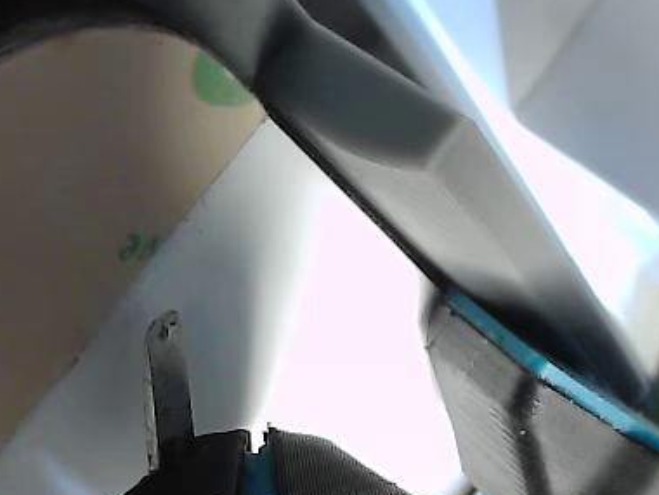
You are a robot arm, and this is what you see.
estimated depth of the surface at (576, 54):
12.9 inches
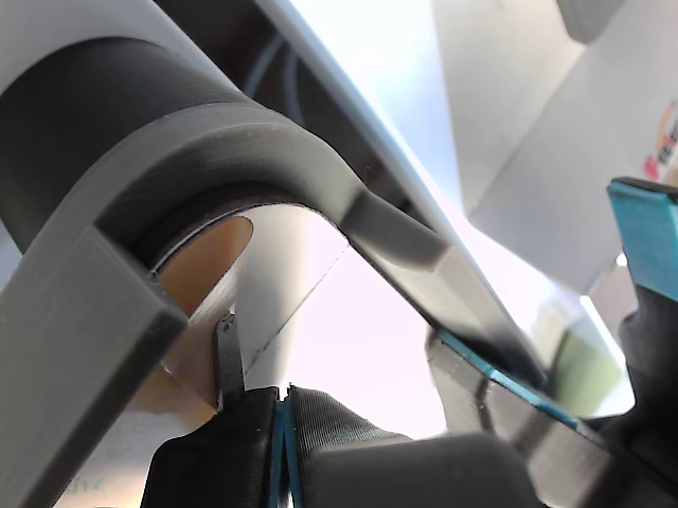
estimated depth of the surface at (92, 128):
4.4 inches
